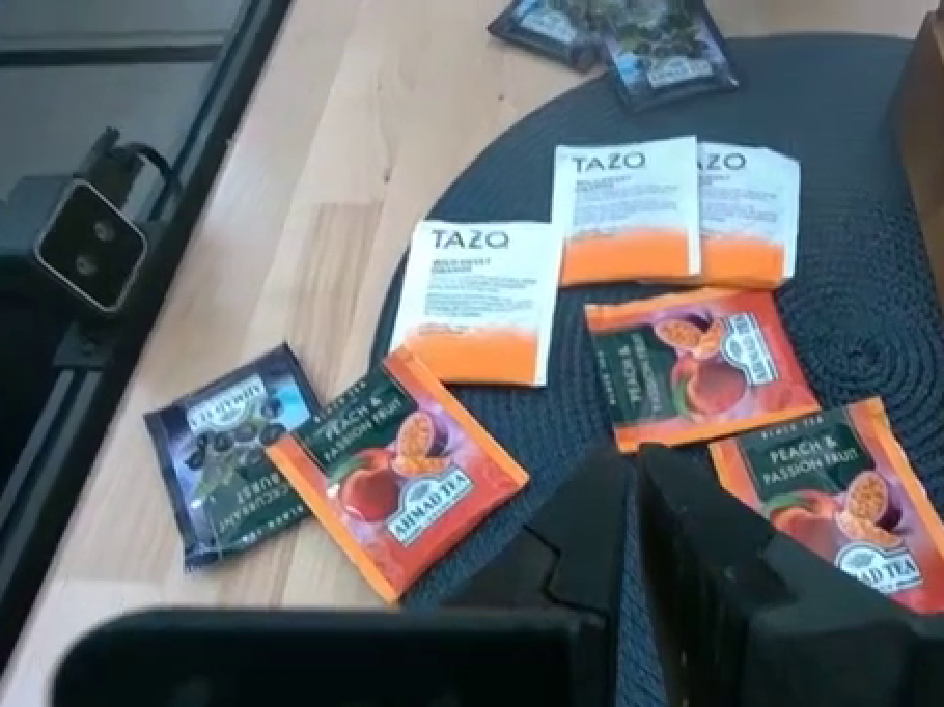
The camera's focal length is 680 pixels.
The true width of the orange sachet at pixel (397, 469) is 6 centimeters.
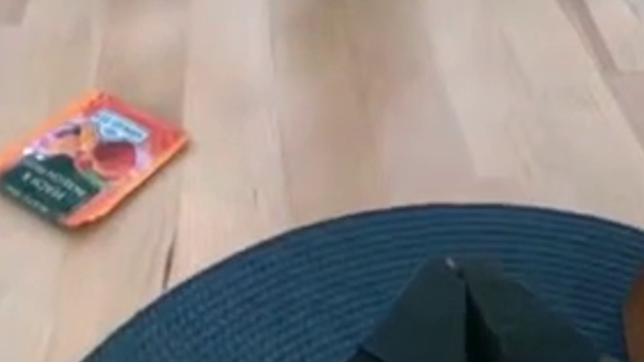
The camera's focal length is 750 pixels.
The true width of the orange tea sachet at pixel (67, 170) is 7 centimeters.
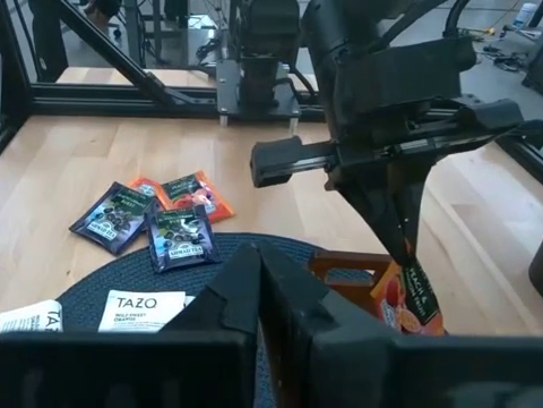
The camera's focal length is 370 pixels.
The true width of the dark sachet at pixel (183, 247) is 6 centimeters.
